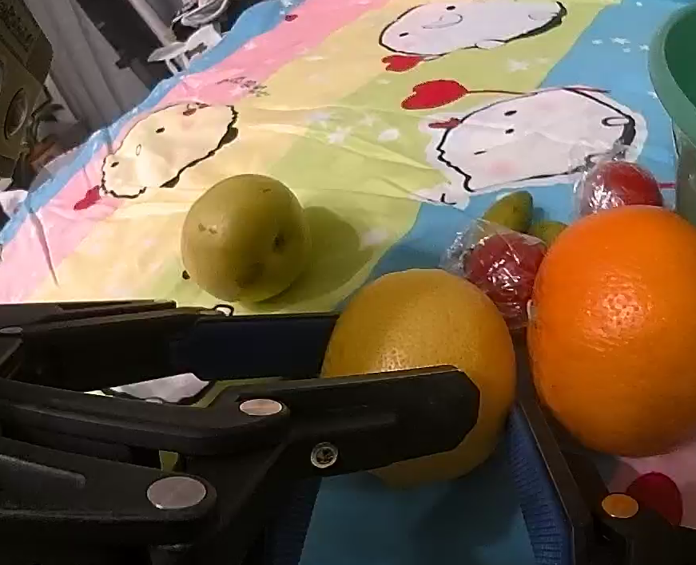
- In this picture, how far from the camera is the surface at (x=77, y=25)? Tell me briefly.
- Seen from the camera, the surface at (x=77, y=25) lies at a depth of 155.1 centimetres.
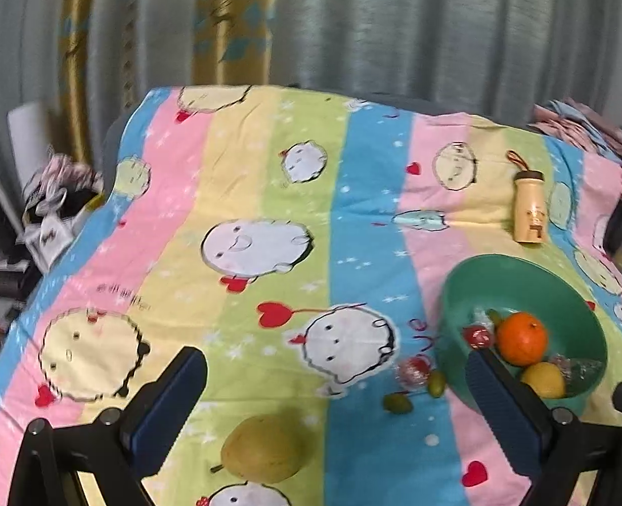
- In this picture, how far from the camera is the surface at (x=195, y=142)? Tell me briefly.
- Seen from the camera, the surface at (x=195, y=142) lies at a depth of 51.2 centimetres.
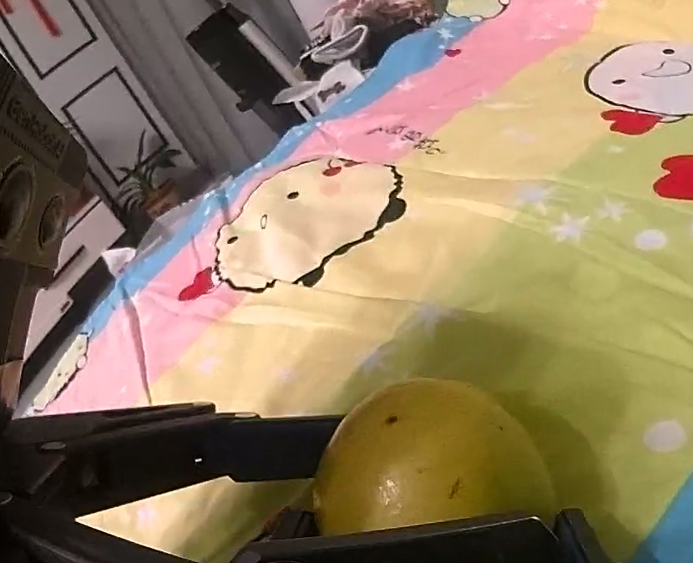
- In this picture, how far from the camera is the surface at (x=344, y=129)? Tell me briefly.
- Seen from the camera, the surface at (x=344, y=129) lies at a depth of 41.4 centimetres.
